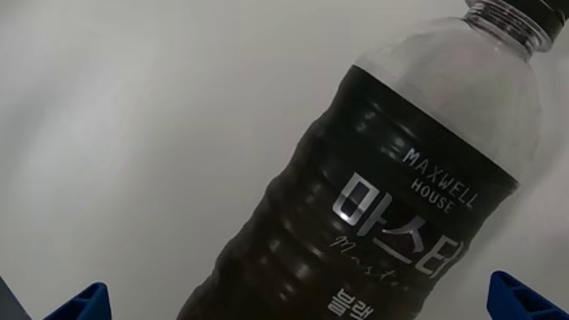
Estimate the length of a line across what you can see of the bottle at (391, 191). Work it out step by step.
Real span ≈ 6.4 cm
Endpoints: (309, 128), (466, 249)
Span in the image = √((466 − 309)² + (249 − 128)²) = 198 px
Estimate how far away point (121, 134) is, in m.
0.295
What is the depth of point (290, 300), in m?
0.159
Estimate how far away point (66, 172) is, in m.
0.311
